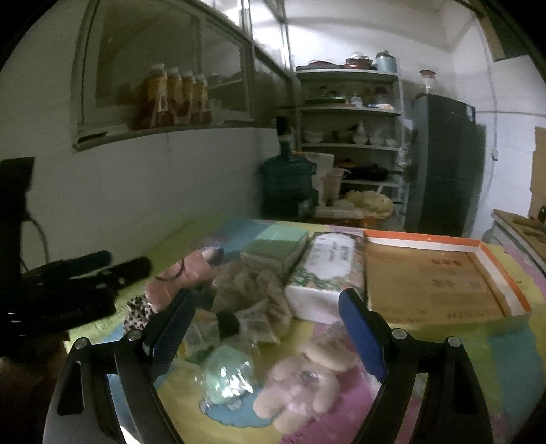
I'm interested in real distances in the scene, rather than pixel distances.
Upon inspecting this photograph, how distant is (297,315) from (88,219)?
37.7cm

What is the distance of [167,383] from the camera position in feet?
0.524

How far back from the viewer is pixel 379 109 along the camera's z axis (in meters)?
1.475

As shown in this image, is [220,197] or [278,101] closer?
[220,197]

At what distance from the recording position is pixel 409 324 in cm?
19.5

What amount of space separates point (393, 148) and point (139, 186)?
197.3 centimetres

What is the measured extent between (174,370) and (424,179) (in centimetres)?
208.0

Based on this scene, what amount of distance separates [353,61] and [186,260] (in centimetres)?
216.7

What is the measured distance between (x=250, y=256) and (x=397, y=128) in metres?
2.167

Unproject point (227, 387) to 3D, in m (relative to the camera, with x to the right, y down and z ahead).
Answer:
(-0.033, 0.126, 0.135)

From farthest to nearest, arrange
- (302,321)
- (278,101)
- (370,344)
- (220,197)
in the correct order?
1. (278,101)
2. (220,197)
3. (302,321)
4. (370,344)

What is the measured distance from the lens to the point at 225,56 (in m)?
0.748

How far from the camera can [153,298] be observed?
20.2 cm

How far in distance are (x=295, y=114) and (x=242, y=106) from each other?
0.929 meters

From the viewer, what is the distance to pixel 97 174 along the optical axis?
0.277 m

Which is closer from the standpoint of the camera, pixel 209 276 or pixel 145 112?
pixel 209 276

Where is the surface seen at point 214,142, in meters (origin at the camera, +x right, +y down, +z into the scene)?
(-0.180, -0.304, 0.645)

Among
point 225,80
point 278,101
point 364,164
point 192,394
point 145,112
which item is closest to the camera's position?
point 192,394

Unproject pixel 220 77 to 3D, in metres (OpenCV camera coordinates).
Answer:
(-0.220, -0.711, 0.748)

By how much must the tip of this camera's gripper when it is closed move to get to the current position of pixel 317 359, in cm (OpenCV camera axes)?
(4.3, 7.7, 3.1)

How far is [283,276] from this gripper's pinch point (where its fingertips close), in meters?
0.121

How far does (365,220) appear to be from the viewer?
37.53 inches

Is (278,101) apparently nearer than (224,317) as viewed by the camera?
No

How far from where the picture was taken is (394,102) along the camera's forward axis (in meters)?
1.508

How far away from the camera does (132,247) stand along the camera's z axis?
0.377 metres

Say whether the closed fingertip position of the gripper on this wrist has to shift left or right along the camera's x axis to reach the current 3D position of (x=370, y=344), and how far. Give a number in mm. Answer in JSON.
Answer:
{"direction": "right", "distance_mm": 40}

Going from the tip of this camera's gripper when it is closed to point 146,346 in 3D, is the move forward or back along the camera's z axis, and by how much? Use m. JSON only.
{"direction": "back", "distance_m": 0.068}
